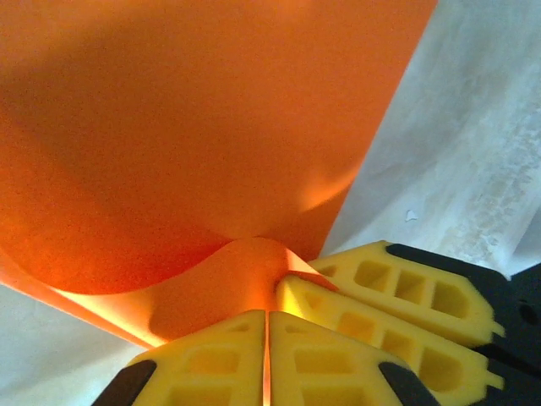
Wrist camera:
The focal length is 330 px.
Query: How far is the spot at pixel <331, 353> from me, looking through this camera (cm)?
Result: 7.0 cm
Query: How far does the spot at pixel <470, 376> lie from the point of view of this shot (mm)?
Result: 86 mm
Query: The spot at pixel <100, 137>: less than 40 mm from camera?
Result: no
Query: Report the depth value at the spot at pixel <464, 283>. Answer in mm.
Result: 105 mm
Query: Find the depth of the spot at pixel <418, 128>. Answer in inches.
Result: 5.6 in
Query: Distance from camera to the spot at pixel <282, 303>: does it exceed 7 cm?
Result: yes
